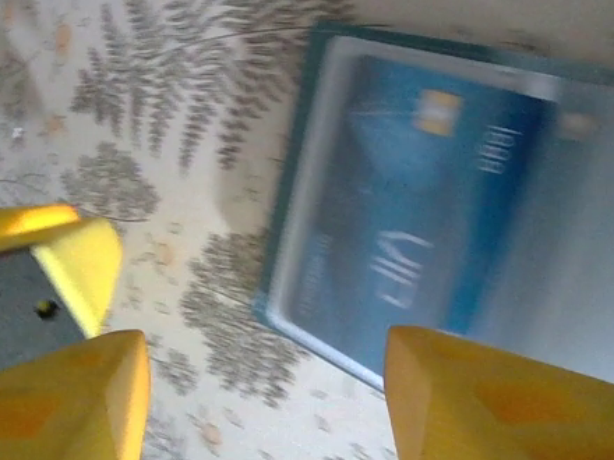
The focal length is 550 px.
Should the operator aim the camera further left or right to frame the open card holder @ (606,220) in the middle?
Right.
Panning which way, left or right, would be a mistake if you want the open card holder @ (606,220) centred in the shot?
Left.
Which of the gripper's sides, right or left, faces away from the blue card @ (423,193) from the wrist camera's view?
Left.
